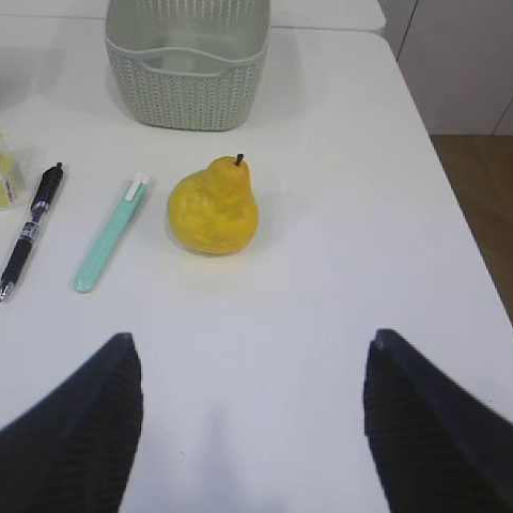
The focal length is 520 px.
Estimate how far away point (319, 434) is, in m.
0.353
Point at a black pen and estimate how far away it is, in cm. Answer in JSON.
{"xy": [51, 179], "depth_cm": 46.3}
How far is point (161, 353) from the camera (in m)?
0.379
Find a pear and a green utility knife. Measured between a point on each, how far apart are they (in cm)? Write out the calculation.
Pear: pixel (213, 207), depth ≈ 39.7 cm
Green utility knife: pixel (100, 253), depth ≈ 42.0 cm
Difference across the image ≈ 9.8 cm
Depth difference = 42.0 - 39.7 = 2.3 cm
Total distance = sqrt(difference across the image^2 + depth difference^2) = sqrt(9.8^2 + 2.3^2) = 10.1 cm
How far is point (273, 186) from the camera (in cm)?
49.5
